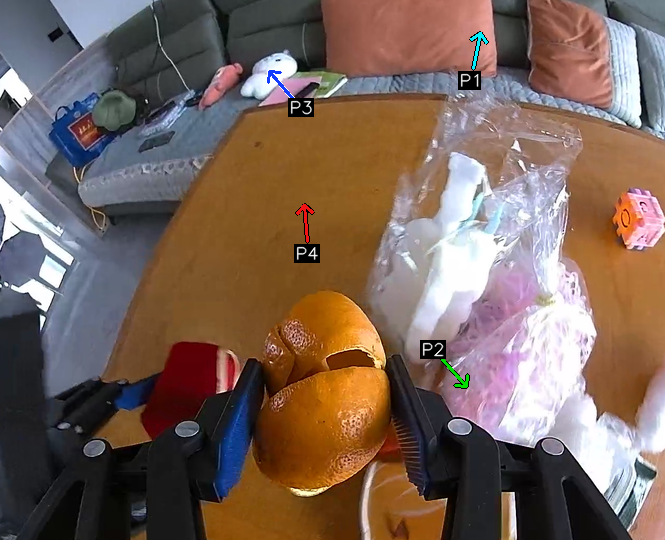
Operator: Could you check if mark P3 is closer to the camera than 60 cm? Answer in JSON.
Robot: {"value": false}
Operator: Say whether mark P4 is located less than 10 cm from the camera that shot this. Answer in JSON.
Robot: {"value": false}
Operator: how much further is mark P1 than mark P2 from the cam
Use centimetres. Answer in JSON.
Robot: {"value_cm": 56.6}
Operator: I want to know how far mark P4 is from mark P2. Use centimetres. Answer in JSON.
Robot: {"value_cm": 22.7}
